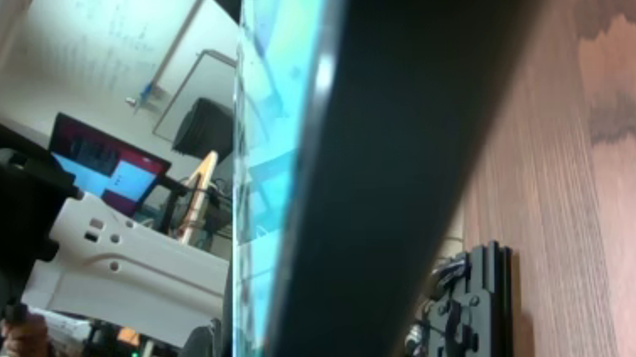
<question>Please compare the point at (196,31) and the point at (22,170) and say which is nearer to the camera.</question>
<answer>the point at (22,170)</answer>
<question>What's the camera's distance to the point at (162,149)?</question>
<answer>3.57 m</answer>
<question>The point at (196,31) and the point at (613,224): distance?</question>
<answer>2.78 m</answer>
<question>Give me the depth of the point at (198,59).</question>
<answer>3.07 m</answer>
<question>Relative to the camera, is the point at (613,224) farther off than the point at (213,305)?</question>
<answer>yes</answer>
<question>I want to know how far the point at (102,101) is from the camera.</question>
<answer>3.37 m</answer>
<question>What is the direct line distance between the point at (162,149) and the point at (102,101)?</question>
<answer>0.50 m</answer>
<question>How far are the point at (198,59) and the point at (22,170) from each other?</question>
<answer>2.89 m</answer>
